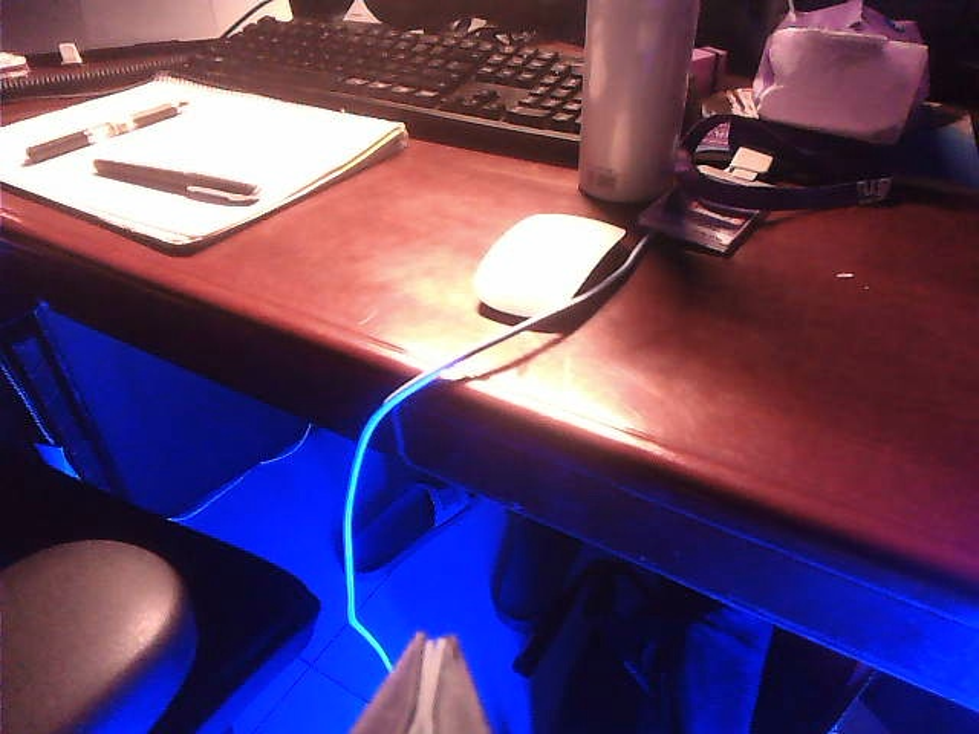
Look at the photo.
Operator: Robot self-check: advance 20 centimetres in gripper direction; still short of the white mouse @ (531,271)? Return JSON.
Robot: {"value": true}
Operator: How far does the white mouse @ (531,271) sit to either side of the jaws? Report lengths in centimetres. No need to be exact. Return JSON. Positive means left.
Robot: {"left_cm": -2}
